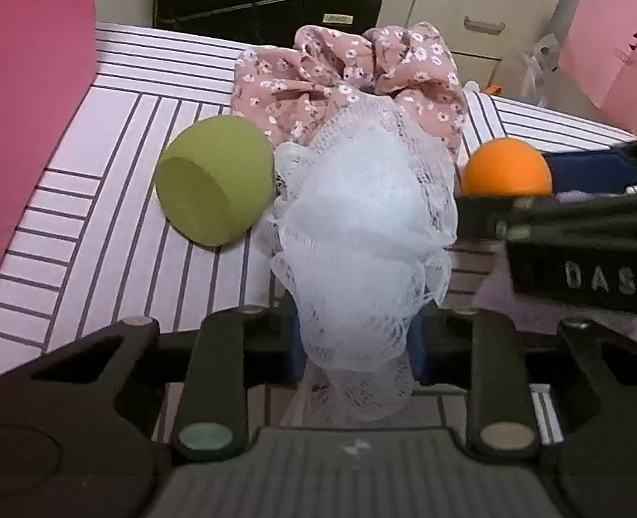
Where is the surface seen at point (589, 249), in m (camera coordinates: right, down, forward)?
(0.065, 0.000, 0.112)

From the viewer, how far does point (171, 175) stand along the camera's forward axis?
0.542 feet

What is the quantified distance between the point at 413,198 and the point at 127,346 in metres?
0.081

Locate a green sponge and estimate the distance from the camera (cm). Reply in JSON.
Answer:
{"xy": [214, 184], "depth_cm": 16.2}

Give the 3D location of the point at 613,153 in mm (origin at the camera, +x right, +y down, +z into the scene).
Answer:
(119, -38, 179)

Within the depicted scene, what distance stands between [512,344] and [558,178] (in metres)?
0.141

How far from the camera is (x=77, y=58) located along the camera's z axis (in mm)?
191

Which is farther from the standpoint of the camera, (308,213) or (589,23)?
(589,23)

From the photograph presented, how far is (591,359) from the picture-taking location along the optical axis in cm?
8.0

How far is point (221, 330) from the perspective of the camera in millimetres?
100

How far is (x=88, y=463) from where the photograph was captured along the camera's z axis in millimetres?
56

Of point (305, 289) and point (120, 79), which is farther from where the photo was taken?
point (120, 79)

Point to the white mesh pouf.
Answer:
(366,218)

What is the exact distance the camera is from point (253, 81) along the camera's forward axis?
205 mm

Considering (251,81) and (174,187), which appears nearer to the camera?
(174,187)

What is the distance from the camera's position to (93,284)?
0.161 metres

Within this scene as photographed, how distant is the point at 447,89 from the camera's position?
206 millimetres

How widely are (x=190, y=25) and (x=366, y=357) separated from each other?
0.690 meters

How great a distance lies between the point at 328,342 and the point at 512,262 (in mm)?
55
